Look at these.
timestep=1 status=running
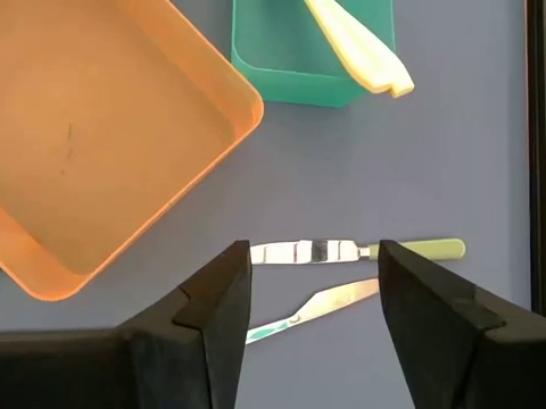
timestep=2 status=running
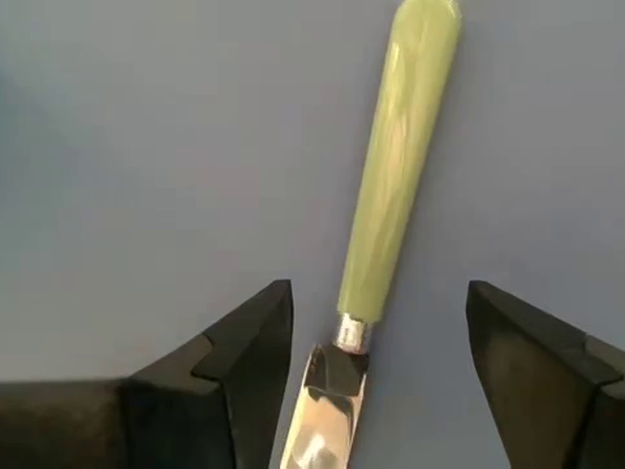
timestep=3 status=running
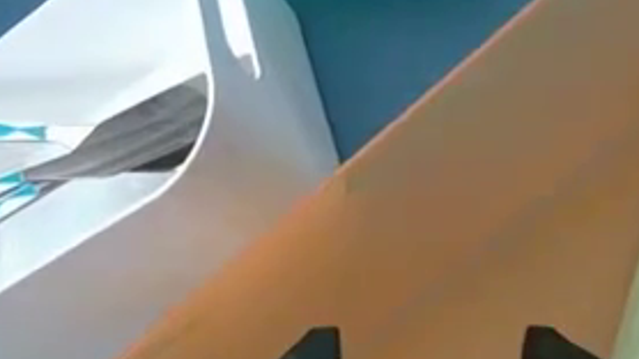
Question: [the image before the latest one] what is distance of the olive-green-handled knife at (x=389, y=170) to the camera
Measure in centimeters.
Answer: 11.8 centimetres

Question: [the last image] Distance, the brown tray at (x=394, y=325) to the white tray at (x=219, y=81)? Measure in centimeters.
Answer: 9.4 centimetres

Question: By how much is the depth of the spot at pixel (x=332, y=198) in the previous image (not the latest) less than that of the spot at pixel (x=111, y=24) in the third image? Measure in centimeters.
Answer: 17.6 centimetres

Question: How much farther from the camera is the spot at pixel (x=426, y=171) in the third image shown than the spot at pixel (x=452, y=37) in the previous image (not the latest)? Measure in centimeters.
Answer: 7.7 centimetres

